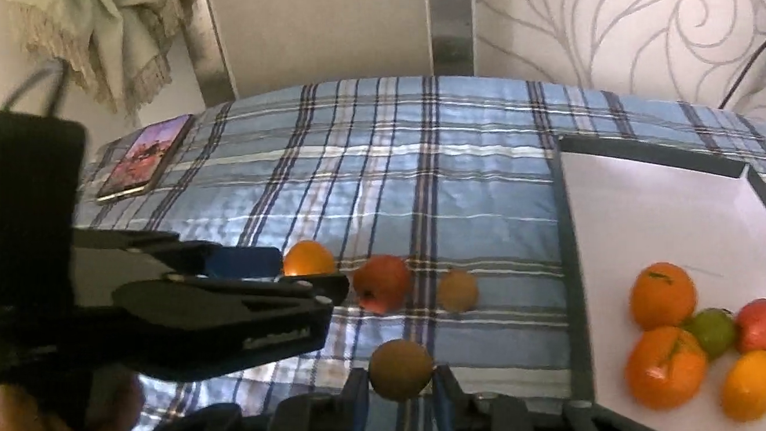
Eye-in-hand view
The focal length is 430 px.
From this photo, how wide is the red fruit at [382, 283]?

Approx. 30 mm.

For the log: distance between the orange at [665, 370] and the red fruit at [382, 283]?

Approx. 145 mm.

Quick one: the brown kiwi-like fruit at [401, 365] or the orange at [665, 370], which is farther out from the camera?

The orange.

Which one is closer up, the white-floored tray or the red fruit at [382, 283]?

The red fruit.

